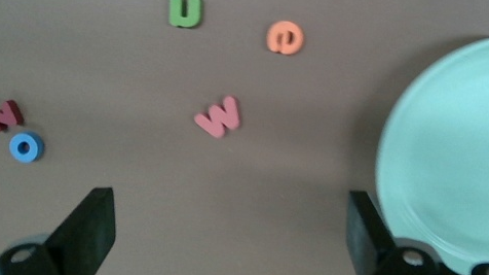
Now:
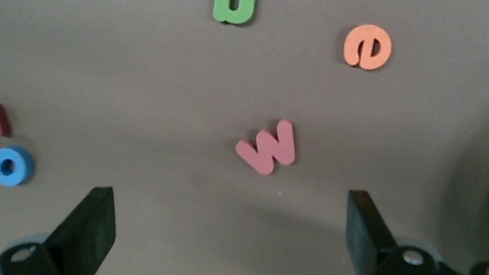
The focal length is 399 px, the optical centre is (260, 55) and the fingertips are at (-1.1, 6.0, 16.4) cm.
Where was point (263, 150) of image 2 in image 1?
[215, 119]
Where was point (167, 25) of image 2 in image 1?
[136, 31]
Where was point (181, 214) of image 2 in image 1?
[159, 173]
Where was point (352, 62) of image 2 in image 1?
[275, 49]
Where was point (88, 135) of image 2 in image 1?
[84, 119]
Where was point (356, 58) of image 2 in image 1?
[278, 46]
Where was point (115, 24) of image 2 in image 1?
[96, 32]
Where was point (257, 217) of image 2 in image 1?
[216, 171]
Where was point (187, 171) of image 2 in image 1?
[161, 140]
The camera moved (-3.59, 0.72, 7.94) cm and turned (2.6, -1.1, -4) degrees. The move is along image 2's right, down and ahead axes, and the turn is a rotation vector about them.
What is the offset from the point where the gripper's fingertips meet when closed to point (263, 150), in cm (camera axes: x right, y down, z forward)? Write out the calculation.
Match in image 1: (215, 119)
Lens distortion: small
Without the rotation = (215, 119) rotated by (-2.6, 1.1, 4) degrees = (217, 134)
Parallax in x = 217 - 263 = -46 px
Pixels from centre = 217 - 260 = -43 px
Depth = (focal length × move right - pixels from centre × move ahead) / parallax = (399 × (-3.59) - (-43) × 7.94) / (-46) = (-1432.41 - (-341.42)) / (-46) = -1090.99 / (-46) = 23.7 cm
Right of the camera = (x - centre x) × depth / focal length = (263 - 260) × 23.7 / 399 = 0.2 cm
Down from the camera = (y - centre y) × depth / focal length = (150 - 55) × 23.7 / 399 = 5.6 cm
From the fingertips = (right, down, depth) - fingertips = (0.2, 5.6, 23.7) - (-1.1, 6.0, 16.4) = (1.3, -0.4, 7.3) cm
Is that point where the fingertips would close? no
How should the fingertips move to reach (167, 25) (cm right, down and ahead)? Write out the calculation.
Match in image 1: (136, 31)
Lens distortion: small
Without the rotation = (136, 31) rotated by (-2.6, 1.1, 4) degrees = (146, 41)
Parallax in x = 146 - 167 = -21 px
Pixels from centre = 146 - 260 = -114 px
Depth = (focal length × move right - pixels from centre × move ahead) / parallax = (399 × (-3.59) - (-114) × 7.94) / (-21) = (-1432.41 - (-905.16)) / (-21) = -527.25 / (-21) = 25.1 cm
Right of the camera = (x - centre x) × depth / focal length = (167 - 260) × 25.1 / 399 = -5.9 cm
Down from the camera = (y - centre y) × depth / focal length = (25 - 55) × 25.1 / 399 = -1.9 cm
From the fingertips = (right, down, depth) - fingertips = (-5.9, -1.9, 25.1) - (-1.1, 6.0, 16.4) = (-4.8, -7.9, 8.7) cm
Is that point where the fingertips would close? no
